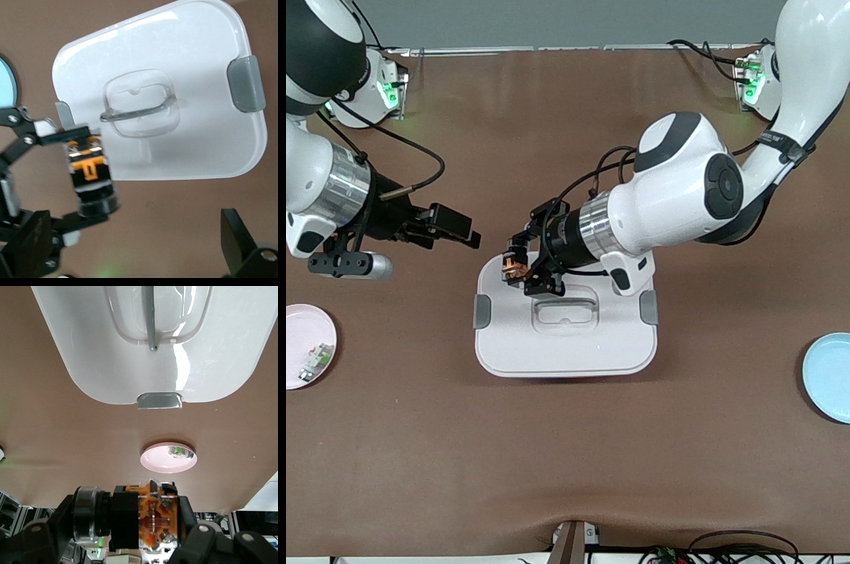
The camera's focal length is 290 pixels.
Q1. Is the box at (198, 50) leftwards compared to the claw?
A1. no

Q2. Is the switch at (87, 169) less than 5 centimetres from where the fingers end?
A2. no

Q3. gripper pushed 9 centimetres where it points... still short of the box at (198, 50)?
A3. yes

